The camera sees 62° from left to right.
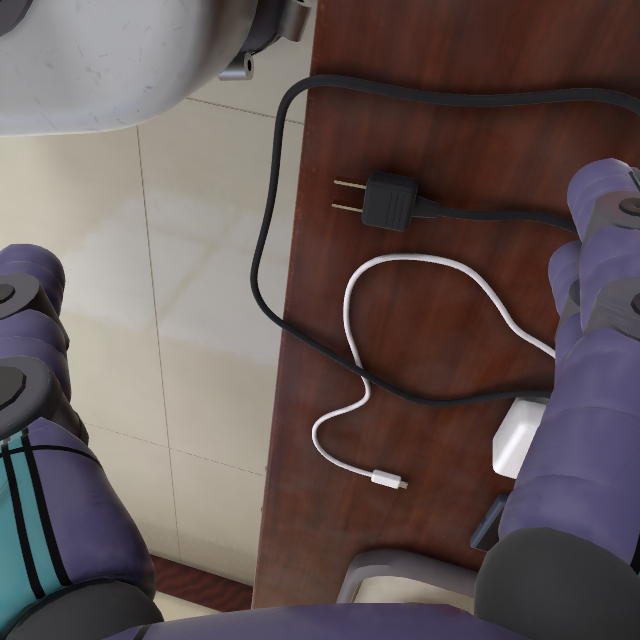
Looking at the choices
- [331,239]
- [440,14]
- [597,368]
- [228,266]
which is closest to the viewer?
[597,368]

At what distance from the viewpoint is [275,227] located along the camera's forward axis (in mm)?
772

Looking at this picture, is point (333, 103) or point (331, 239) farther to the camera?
point (331, 239)

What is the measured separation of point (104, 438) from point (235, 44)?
1.049m

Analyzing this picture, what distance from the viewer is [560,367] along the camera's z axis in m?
0.076

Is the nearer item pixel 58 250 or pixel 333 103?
pixel 333 103

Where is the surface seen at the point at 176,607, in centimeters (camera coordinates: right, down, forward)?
(-41.0, 82.1, 151.3)

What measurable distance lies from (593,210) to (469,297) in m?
0.223

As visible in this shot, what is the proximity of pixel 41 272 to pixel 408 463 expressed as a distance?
348 millimetres

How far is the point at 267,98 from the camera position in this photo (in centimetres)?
65.7

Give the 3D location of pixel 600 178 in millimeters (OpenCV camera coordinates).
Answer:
(43, -22, 81)

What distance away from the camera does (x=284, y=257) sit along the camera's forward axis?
2.629 feet

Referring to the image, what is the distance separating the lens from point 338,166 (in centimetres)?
26.4

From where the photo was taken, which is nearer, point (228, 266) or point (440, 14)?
point (440, 14)

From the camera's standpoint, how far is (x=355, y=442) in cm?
39.6

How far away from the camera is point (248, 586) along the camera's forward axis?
1.569 meters

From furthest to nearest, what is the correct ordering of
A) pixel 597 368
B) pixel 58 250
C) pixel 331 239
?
pixel 58 250 → pixel 331 239 → pixel 597 368

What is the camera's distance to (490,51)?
0.712 feet

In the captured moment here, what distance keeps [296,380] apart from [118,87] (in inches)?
10.67

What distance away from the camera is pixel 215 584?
1562mm

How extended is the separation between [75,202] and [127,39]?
50.4 cm

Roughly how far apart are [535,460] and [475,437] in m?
0.334

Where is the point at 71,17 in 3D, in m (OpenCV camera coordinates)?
(-0.184, -0.224, 0.391)
